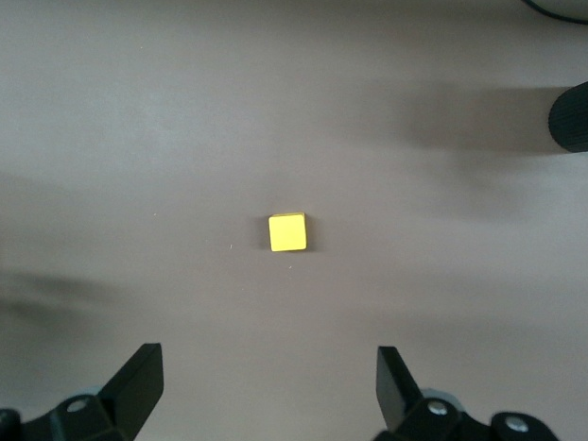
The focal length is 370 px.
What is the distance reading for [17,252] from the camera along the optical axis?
0.597m

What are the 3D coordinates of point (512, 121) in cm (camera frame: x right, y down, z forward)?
(32.0, -14.5, 52.8)

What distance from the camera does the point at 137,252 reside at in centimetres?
58.5

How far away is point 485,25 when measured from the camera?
20.31 inches

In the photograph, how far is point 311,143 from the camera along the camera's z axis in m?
0.550

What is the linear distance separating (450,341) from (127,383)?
1.839 feet

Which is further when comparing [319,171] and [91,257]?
[91,257]

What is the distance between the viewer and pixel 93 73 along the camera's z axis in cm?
55.8

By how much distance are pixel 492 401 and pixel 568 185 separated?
358 millimetres

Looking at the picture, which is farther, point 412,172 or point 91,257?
point 91,257

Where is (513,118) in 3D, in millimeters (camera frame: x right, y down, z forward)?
(321, -149, 528)

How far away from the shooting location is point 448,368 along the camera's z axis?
1.889ft

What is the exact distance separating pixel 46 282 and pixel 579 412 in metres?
0.884

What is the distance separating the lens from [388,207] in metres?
0.554

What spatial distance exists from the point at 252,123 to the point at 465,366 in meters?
0.507

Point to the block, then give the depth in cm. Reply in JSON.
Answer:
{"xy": [286, 233], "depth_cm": 51.9}

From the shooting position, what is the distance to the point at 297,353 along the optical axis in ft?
1.930
